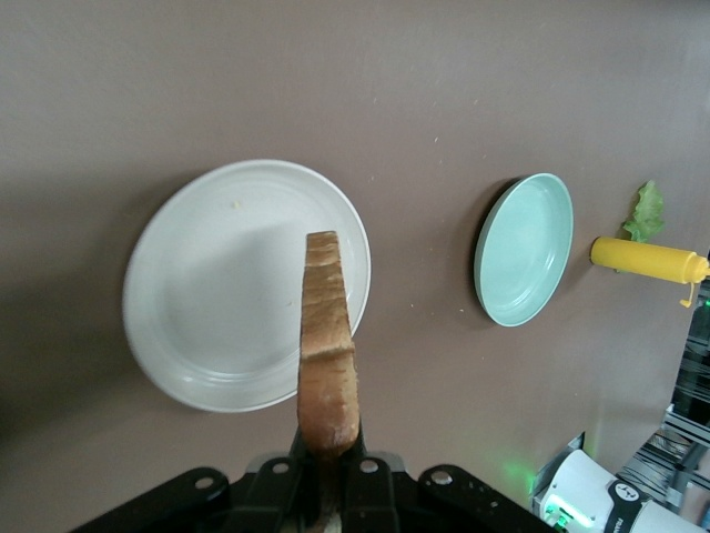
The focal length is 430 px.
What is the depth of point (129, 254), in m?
0.298
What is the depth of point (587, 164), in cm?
65.0
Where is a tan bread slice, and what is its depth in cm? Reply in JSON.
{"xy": [328, 410], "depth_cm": 12.5}
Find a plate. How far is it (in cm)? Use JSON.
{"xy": [215, 272], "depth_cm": 33.1}
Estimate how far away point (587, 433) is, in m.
0.945
